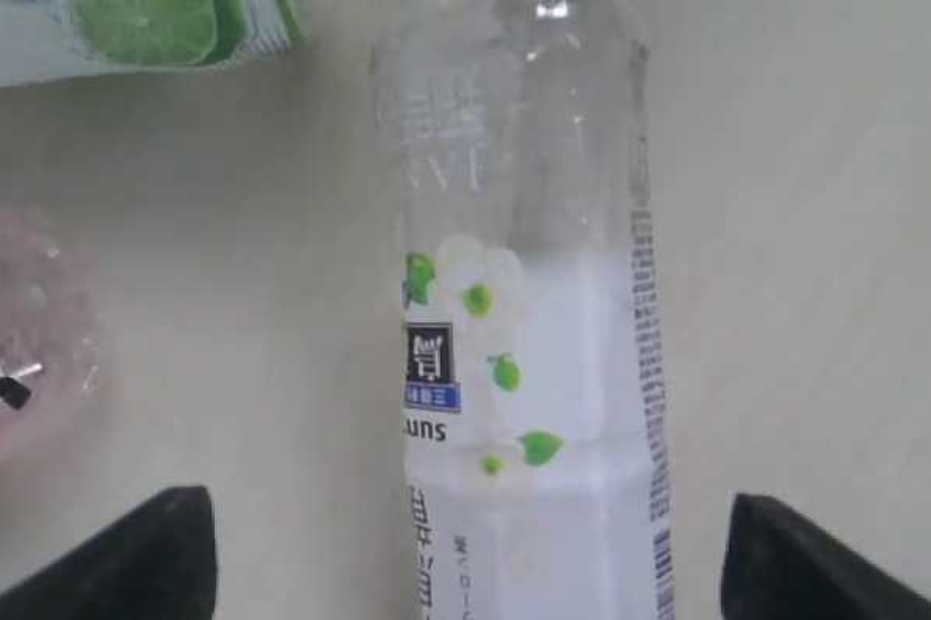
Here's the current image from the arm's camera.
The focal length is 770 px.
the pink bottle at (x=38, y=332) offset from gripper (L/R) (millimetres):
98 to the left
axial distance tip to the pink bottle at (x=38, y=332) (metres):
0.061
